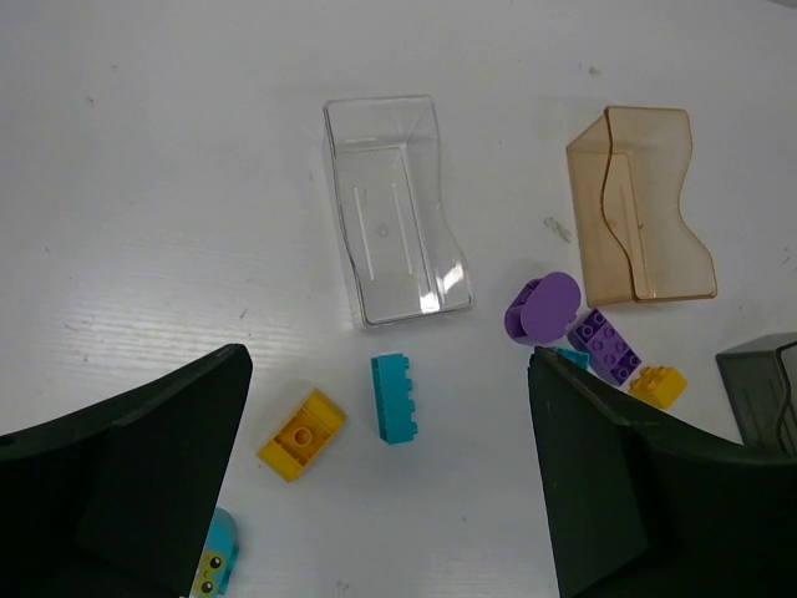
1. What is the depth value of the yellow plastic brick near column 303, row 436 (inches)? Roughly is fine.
14 inches.
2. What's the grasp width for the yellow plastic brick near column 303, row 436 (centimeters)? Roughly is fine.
I'd estimate 3 centimeters.
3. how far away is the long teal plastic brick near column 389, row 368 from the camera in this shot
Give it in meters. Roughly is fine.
0.35 meters from the camera.
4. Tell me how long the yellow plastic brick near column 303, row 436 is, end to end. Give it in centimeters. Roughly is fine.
That's around 6 centimeters.
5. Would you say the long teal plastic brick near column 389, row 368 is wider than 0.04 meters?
no
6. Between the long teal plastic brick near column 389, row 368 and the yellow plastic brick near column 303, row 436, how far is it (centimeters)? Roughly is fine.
Close to 8 centimeters.
